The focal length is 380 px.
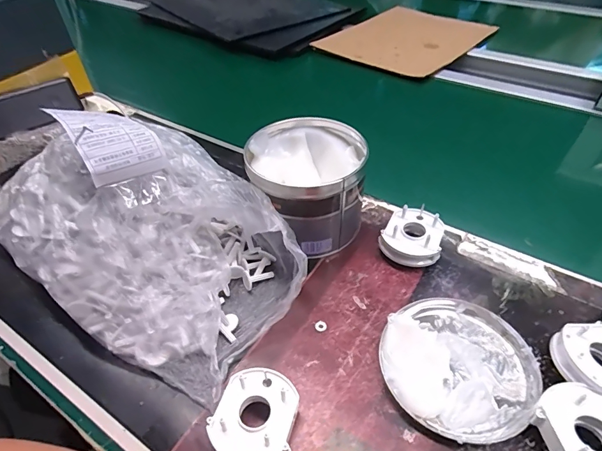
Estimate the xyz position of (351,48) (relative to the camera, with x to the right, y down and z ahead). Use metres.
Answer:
(0.109, -0.379, 0.860)

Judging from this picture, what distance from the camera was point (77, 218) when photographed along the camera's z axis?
0.355m

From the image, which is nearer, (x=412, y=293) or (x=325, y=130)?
(x=412, y=293)

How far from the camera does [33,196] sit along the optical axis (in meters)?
0.366

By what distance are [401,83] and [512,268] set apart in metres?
0.511

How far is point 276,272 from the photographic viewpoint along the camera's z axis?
41.0 centimetres

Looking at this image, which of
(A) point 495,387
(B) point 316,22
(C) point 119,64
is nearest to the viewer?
(A) point 495,387

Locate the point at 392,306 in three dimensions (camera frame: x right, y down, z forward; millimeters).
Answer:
(92, 82, 381)

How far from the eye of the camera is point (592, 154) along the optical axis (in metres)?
0.707

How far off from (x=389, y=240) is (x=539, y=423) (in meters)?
0.205

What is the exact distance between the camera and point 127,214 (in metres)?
0.361

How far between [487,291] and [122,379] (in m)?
0.361

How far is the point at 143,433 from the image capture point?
0.981 ft

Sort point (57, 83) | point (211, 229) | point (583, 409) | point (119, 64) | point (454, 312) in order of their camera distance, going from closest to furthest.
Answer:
1. point (583, 409)
2. point (454, 312)
3. point (211, 229)
4. point (57, 83)
5. point (119, 64)

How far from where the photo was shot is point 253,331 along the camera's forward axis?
0.346 meters

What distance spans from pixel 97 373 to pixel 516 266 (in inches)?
17.03

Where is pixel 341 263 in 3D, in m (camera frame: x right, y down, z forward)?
(0.045, 0.043, 0.423)

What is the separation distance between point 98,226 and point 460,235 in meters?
0.380

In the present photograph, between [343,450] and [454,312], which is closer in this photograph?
[343,450]

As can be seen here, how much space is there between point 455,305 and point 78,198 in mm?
374

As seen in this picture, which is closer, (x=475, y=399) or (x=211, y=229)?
(x=475, y=399)

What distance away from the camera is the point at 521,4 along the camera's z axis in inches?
53.54

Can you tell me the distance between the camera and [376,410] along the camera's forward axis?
0.307 m
